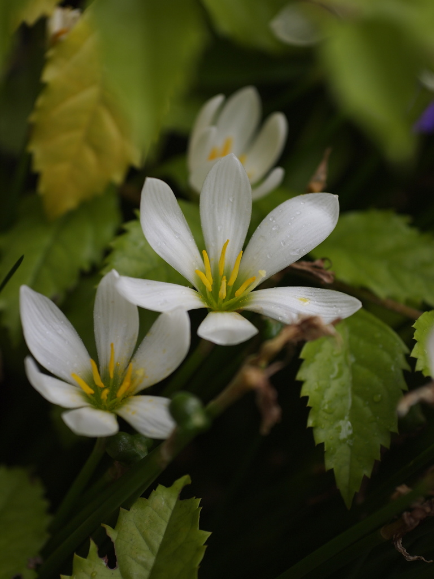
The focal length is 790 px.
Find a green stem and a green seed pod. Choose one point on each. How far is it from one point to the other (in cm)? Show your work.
Green stem: pixel (77, 485), depth ≈ 16.1 cm
Green seed pod: pixel (127, 448), depth ≈ 14.6 cm
Difference in the image plane ≈ 1.6 cm
Depth difference = 16.1 - 14.6 = 1.5 cm
Total distance = √(difference in the image plane² + depth difference²) = √(1.6² + 1.5²) = 2.2 cm
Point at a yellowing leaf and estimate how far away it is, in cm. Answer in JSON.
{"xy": [77, 126], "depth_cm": 20.1}
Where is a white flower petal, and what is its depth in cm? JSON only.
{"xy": [302, 303], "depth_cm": 15.5}
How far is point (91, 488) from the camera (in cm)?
16.4
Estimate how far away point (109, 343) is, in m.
0.158
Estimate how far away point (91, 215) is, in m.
0.218
